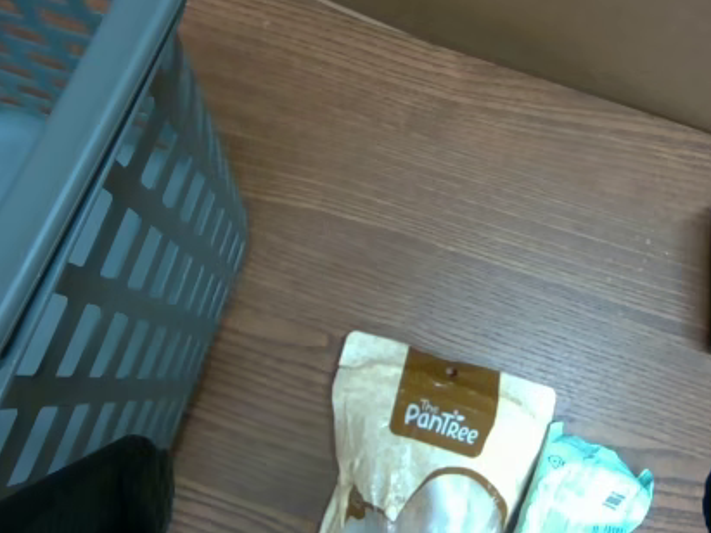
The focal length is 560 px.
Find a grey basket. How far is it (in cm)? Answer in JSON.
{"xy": [64, 218], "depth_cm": 14.9}
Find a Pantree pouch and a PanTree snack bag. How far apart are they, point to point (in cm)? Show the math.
Pantree pouch: pixel (589, 500), depth ≈ 37.3 cm
PanTree snack bag: pixel (441, 419), depth ≈ 36.8 cm
Difference in the image plane ≈ 11.3 cm
Depth difference = 37.3 - 36.8 = 0.5 cm
Total distance = √(difference in the image plane² + depth difference²) = √(11.3² + 0.5²) = 11.3 cm
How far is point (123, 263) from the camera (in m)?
0.220
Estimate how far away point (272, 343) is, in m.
0.404
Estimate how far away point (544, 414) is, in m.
0.398
